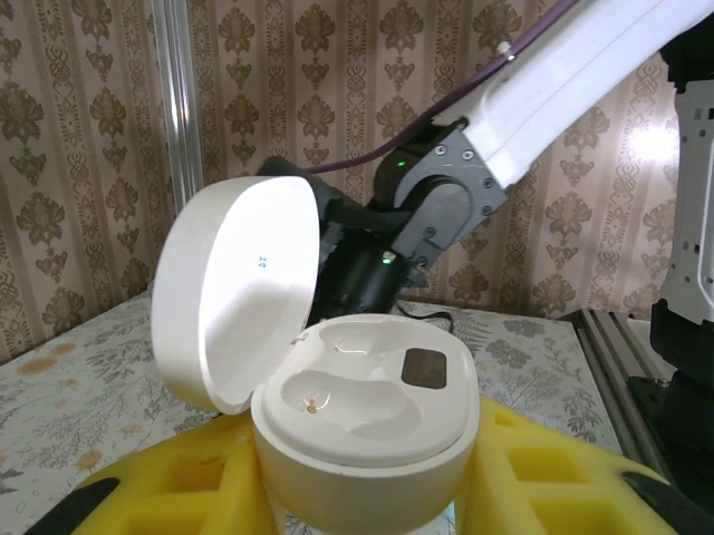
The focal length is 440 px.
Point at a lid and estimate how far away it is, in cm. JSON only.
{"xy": [237, 272], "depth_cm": 8.2}
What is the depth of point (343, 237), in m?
0.295
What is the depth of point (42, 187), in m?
0.575
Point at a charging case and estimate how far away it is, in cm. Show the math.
Location: (363, 400)
Opposite edges: (175, 221), (449, 502)
Span in the image = √((449 − 175)² + (502 − 221)²) = 392 px
Real span ≈ 6.0 cm
Depth = focal length × real span ÷ span in the image = 440 × 6.0 ÷ 392 = 6.7 cm
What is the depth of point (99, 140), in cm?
65.1
